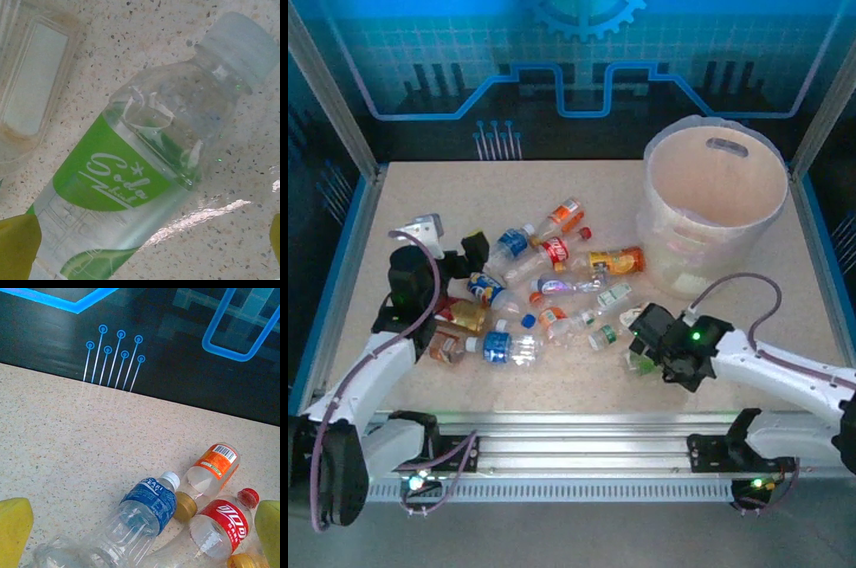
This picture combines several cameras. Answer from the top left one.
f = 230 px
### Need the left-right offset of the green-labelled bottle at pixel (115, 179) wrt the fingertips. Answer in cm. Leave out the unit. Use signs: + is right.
-1.6

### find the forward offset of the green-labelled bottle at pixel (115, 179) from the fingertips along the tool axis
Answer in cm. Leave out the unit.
0.9

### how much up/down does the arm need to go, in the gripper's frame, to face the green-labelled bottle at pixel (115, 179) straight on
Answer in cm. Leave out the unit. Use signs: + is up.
1.6

